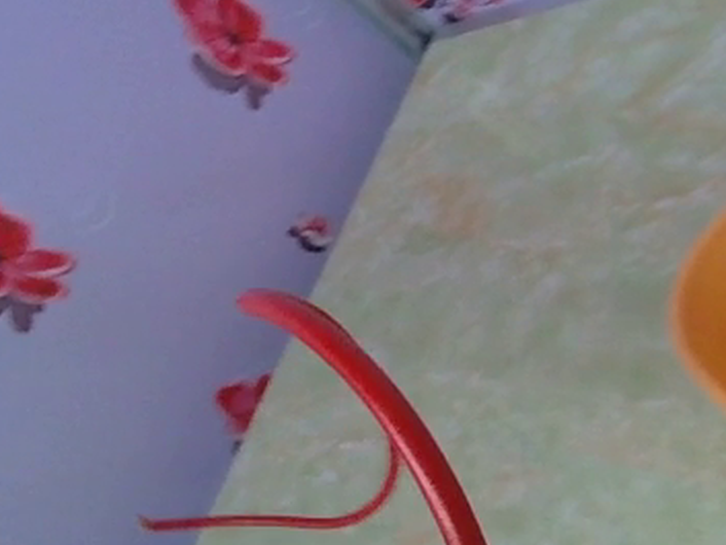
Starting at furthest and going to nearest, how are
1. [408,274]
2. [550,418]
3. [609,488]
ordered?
[408,274]
[550,418]
[609,488]

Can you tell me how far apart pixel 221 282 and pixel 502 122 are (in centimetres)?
30.1

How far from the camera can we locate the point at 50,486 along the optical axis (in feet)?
2.258

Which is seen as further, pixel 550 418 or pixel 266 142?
pixel 266 142

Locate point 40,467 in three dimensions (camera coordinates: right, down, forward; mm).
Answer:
(-259, 159, 683)

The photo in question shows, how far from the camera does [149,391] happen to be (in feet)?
2.387

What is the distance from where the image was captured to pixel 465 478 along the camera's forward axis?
46.7 centimetres

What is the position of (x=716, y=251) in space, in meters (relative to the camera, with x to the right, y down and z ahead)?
(0.153, -0.010, 0.330)

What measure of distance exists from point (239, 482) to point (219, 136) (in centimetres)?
30.5

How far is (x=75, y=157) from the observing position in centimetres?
69.1

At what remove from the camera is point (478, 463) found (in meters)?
0.465

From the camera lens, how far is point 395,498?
50.7 cm

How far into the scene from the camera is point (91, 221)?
27.50 inches

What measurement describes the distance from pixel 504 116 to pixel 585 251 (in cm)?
17.7

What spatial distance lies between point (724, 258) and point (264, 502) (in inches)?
16.26

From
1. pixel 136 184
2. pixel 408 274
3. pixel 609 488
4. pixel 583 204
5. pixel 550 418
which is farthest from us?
pixel 136 184

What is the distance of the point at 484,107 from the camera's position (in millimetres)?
649

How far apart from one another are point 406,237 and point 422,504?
9.21 inches

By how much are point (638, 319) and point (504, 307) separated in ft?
0.354

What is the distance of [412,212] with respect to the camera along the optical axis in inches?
25.83

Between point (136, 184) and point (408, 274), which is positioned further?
point (136, 184)

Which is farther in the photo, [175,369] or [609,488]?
[175,369]

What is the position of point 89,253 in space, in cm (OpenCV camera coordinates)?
(-22.1, -1.4, 70.0)
